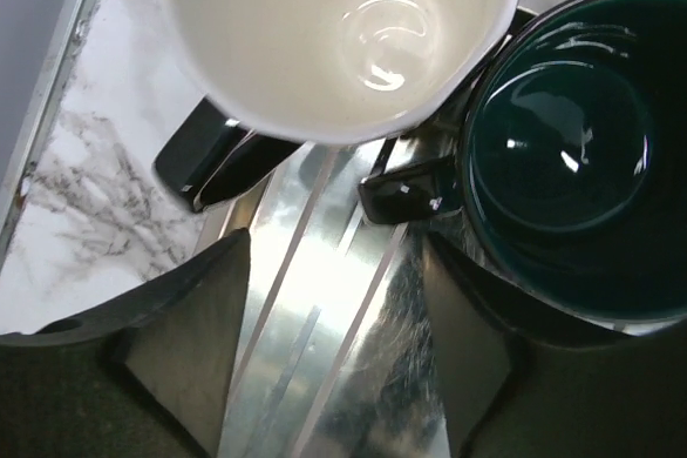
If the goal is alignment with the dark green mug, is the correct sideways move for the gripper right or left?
right
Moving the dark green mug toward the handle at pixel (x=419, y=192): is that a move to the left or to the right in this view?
left
